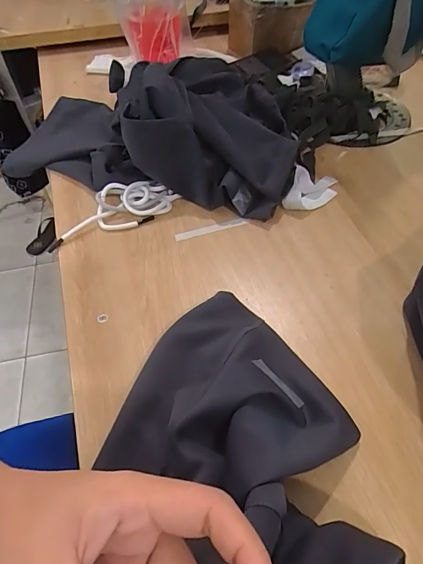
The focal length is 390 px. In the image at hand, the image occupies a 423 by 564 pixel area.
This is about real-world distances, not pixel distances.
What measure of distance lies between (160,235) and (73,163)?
0.204 m

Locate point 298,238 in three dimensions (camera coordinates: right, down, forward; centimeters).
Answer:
(10.6, -5.3, 48.1)

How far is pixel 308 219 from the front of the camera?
500mm

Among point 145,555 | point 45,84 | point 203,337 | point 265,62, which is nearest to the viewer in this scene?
point 145,555

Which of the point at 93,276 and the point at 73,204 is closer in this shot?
the point at 93,276

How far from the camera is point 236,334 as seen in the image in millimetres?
369

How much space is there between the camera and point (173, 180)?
1.705 ft

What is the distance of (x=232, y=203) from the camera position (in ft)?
1.635

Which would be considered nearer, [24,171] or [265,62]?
[24,171]

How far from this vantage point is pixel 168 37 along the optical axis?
73.6 centimetres

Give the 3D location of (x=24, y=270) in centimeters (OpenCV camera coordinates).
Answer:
(-71.0, -4.4, 149.3)

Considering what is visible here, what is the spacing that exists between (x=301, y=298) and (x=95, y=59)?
0.696m

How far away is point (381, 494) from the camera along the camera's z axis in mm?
302

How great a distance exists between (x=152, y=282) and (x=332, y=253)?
8.37 inches

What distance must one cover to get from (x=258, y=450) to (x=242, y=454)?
12 mm

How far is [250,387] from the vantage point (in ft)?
1.016

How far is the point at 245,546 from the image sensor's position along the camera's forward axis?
149 mm

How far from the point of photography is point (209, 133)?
0.502 meters

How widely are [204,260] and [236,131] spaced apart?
0.186 m

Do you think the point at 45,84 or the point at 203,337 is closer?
the point at 203,337

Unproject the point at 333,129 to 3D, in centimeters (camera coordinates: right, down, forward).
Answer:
(19.0, -23.8, 61.2)

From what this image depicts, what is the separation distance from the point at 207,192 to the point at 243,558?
1.446 ft

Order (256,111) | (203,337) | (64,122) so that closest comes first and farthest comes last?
(203,337) → (256,111) → (64,122)
